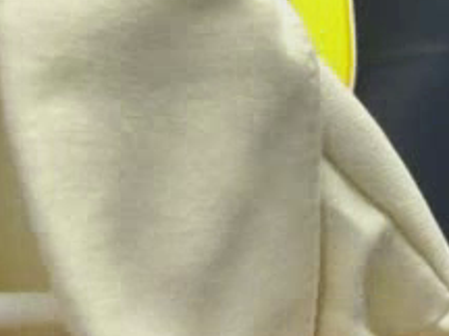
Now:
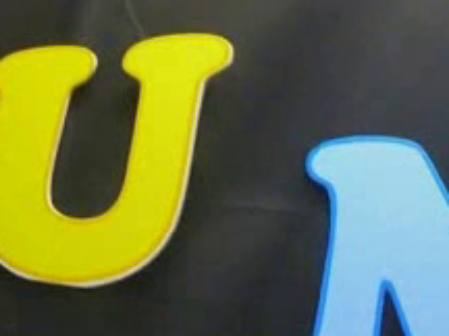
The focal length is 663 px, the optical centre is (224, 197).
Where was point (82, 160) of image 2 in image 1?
hidden
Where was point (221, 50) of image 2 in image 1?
out of view
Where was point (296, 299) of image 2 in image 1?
out of view
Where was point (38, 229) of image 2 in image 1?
hidden
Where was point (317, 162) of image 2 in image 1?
out of view
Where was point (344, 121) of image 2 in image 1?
out of view
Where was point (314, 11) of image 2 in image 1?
out of view
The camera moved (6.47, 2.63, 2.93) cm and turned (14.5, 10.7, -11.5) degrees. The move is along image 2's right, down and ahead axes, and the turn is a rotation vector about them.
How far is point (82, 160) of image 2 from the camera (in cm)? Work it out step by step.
In image 1: hidden, so can't triangulate
Depth by eye ≈ 67.9 cm
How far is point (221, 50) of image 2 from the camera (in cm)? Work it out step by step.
In image 1: out of view, so can't triangulate
Depth by eye ≈ 69.4 cm
